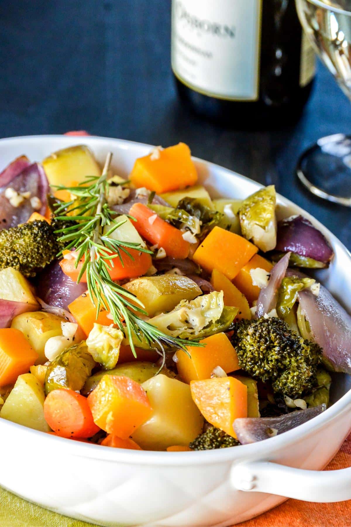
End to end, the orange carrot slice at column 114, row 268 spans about 42 millimetres.
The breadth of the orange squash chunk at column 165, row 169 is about 23 millimetres.
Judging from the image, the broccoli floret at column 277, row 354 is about 44 millimetres long.
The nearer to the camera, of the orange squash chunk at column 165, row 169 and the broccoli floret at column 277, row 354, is the broccoli floret.
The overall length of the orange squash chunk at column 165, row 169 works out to 36 millimetres.
